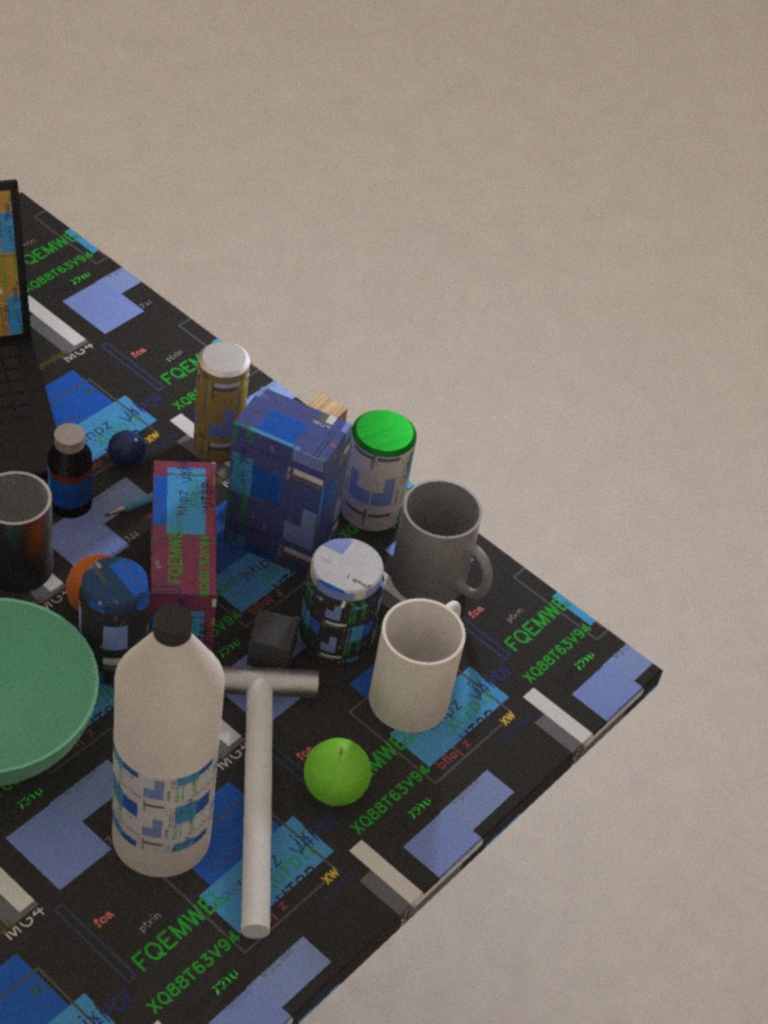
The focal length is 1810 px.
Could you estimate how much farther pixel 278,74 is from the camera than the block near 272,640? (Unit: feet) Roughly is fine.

6 feet.

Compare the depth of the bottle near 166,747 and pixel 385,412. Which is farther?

Pixel 385,412.

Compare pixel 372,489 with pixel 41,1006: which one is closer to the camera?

Pixel 41,1006.

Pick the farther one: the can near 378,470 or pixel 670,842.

Pixel 670,842.

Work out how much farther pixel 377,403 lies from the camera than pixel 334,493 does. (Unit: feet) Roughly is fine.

4 feet.

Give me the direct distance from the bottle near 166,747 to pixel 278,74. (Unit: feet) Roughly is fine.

8 feet.

